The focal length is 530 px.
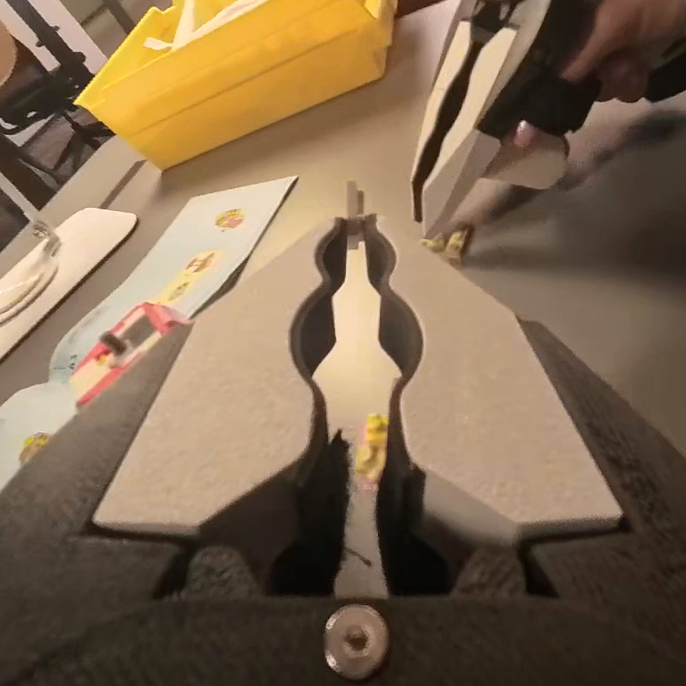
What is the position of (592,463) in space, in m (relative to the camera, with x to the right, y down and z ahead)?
(0.034, 0.015, 0.073)

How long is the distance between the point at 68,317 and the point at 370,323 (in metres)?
0.294

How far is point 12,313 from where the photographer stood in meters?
0.485

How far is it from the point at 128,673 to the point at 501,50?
0.234 meters

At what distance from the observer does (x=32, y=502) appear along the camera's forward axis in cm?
7.1

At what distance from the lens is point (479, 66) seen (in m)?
0.221

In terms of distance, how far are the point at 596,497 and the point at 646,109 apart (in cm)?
27.1

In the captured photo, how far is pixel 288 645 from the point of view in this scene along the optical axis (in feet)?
0.177

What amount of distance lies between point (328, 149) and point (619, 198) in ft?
0.780

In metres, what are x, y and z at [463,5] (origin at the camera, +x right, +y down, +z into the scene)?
(0.061, -0.171, 0.248)

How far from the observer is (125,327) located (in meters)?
0.195

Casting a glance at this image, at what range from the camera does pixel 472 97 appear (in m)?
0.222

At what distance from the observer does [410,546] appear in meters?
0.191

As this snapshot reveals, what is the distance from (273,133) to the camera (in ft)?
1.571

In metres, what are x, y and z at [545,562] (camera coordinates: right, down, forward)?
(0.023, 0.024, 0.063)

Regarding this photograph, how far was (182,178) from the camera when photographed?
52.0 centimetres
